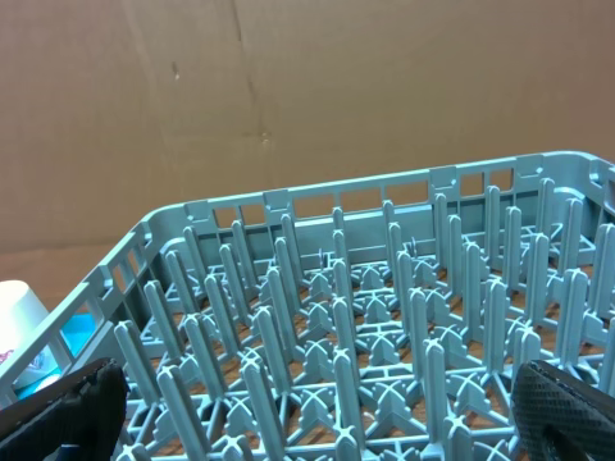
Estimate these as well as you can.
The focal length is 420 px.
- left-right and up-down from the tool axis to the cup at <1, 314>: 28.8 cm to the left, 15.3 cm down
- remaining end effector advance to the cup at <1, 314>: 23.2 cm
